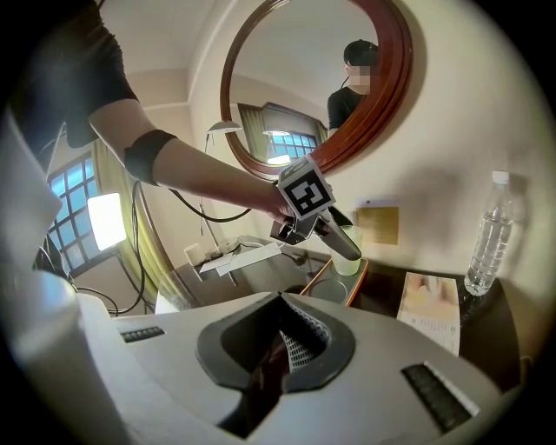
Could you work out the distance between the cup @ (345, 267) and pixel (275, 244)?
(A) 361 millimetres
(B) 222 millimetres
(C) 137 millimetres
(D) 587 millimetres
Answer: (A) 361 millimetres
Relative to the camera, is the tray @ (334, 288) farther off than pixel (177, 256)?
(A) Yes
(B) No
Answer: (B) No
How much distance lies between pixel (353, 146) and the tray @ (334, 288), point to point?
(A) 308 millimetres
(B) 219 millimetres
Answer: (A) 308 millimetres
